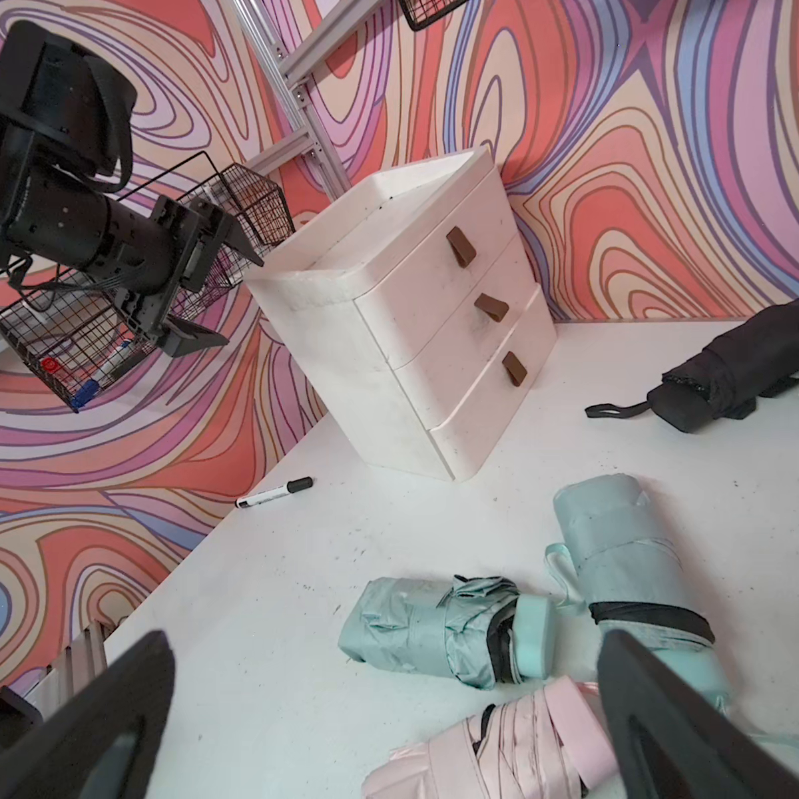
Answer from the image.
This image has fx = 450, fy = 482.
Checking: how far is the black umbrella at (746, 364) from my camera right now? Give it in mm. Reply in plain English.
386 mm from the camera.
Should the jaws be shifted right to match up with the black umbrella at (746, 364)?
Yes
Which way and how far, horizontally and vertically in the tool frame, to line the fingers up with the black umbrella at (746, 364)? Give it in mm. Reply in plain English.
It's 305 mm to the right and 60 mm down.
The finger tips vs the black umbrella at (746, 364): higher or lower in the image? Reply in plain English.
In the image, the finger tips appear lower than the black umbrella at (746, 364).
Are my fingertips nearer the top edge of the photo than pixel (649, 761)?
Yes.
